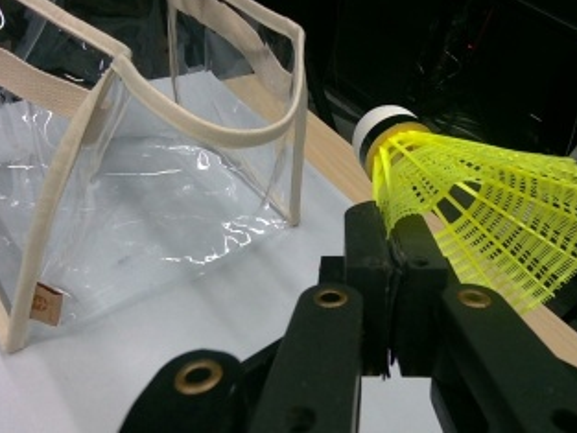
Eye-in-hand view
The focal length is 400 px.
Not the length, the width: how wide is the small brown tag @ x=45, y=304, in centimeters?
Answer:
Somewhere near 2.0 centimeters.
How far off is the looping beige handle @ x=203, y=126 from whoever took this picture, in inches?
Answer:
Its depth is about 7.0 inches.
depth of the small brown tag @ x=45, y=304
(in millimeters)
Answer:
264 millimeters or so.
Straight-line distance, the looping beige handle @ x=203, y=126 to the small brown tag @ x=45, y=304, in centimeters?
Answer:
It's about 19.1 centimeters.
